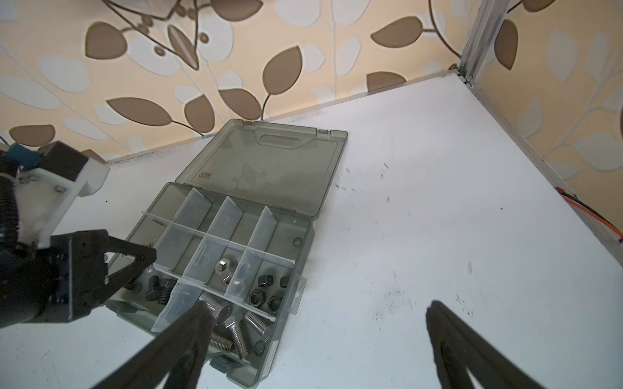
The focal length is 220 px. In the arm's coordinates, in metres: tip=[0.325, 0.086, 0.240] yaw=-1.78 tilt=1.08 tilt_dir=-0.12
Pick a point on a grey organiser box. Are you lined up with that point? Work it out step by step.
Grey organiser box: pixel (238, 208)
Where the gripper would land if lowered straight down: (347, 337)
Error right in the image: about -0.177 m
Error up in the image: about 0.183 m
Image right, in the arm's axes = (cos(yaw), sin(yaw)) = (cos(-1.78), sin(-1.78)) = (-0.208, -0.978)
Image up, in the arm's axes = (-sin(yaw), cos(yaw)) = (0.978, -0.208)
Move = error right * image right + error up * image up = -0.177 * (-0.208, -0.978) + 0.183 * (0.978, -0.208) = (0.216, 0.135) m
Target = tip + move = (0.325, 0.086) + (0.216, 0.135) = (0.541, 0.221) m
Distance to move = sqrt(0.216^2 + 0.135^2) = 0.255 m
Lined up (within 0.02 m)? 0.255 >= 0.02, so no
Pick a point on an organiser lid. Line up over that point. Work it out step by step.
Organiser lid: pixel (269, 164)
Where the gripper would land if lowered straight down: (347, 337)
Error right in the image: about -0.137 m
Error up in the image: about 0.284 m
Image right, in the arm's axes = (cos(yaw), sin(yaw)) = (cos(-1.78), sin(-1.78)) = (-0.208, -0.978)
Image up, in the arm's axes = (-sin(yaw), cos(yaw)) = (0.978, -0.208)
Move = error right * image right + error up * image up = -0.137 * (-0.208, -0.978) + 0.284 * (0.978, -0.208) = (0.306, 0.075) m
Target = tip + move = (0.325, 0.086) + (0.306, 0.075) = (0.631, 0.161) m
Distance to move = sqrt(0.306^2 + 0.075^2) = 0.315 m
Lined up before moving (within 0.02 m)? 0.315 >= 0.02, so no
